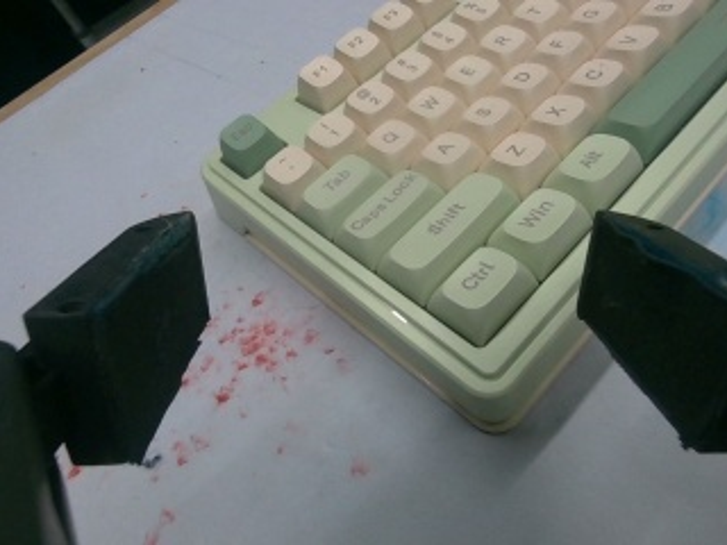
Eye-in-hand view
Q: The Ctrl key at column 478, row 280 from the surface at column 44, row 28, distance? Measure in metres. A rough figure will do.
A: About 1.71 m apart.
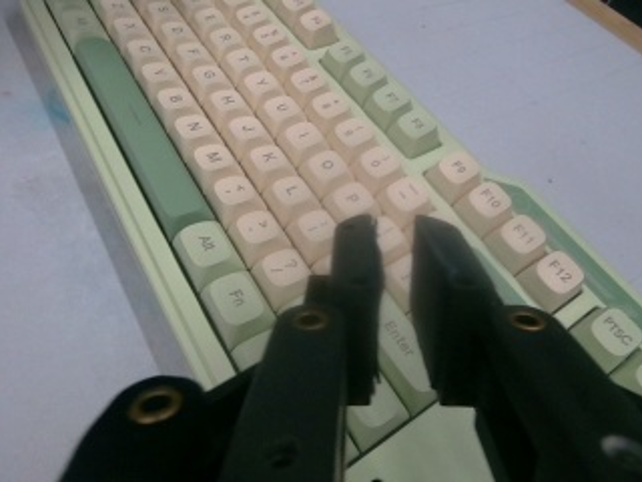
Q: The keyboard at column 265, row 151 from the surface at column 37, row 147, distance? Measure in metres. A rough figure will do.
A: About 0.11 m apart.
